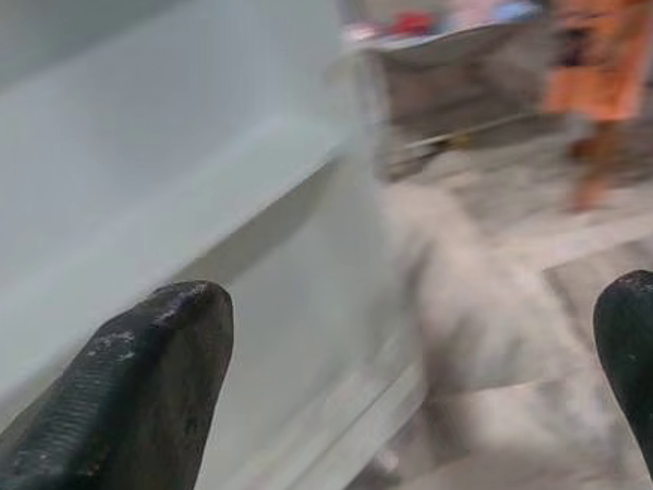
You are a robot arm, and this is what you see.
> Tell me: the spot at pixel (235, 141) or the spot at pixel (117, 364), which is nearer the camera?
The spot at pixel (117, 364)
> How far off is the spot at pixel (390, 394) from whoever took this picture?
25.9 inches
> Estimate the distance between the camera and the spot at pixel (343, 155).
18.6 inches
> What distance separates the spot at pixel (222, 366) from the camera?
4.0 inches
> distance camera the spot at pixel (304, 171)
17.2 inches
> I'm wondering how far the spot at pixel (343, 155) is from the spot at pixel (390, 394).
11.9 inches
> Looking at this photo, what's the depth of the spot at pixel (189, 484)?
3.4 inches
